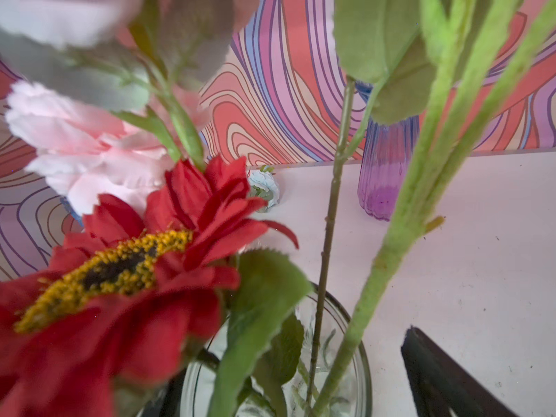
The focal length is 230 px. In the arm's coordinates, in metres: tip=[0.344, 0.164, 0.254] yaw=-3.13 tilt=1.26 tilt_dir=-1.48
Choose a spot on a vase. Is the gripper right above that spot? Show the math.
Vase: pixel (351, 401)
Where the gripper would land: (344, 413)
Gap right in the image ≈ 0.019 m
Gap up in the image ≈ -0.015 m (measured parallel to the ground, though from here the point appears above the landing spot)
Image right, in the arm's axes = (cos(yaw), sin(yaw)) = (cos(-3.13), sin(-3.13)) = (-1.000, -0.012)
Image up, in the arm's axes = (-sin(yaw), cos(yaw)) = (0.012, -1.000)
Move = gap right · image right + gap up · image up = 0.019 · (-1.000, -0.012) + (-0.015) · (0.012, -1.000) = (-0.019, 0.015) m
Target = tip + move = (0.344, 0.164) + (-0.019, 0.015) = (0.325, 0.179) m
Distance to move = √((-0.019)² + 0.015²) = 0.024 m
Lined up (within 0.02 m)? 0.024 ≥ 0.02, so no
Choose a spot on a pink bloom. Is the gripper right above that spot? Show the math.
Pink bloom: pixel (97, 155)
Where the gripper would land: (344, 413)
Gap right in the image ≈ -0.057 m
Gap up in the image ≈ 0.044 m
Image right, in the arm's axes = (cos(yaw), sin(yaw)) = (cos(-3.13), sin(-3.13)) = (-1.000, -0.012)
Image up, in the arm's axes = (-sin(yaw), cos(yaw)) = (0.012, -1.000)
Move = gap right · image right + gap up · image up = -0.057 · (-1.000, -0.012) + 0.044 · (0.012, -1.000) = (0.058, -0.043) m
Target = tip + move = (0.344, 0.164) + (0.058, -0.043) = (0.402, 0.121) m
Distance to move = √(0.058² + (-0.043)²) = 0.072 m
Lined up (within 0.02 m)? 0.072 ≥ 0.02, so no
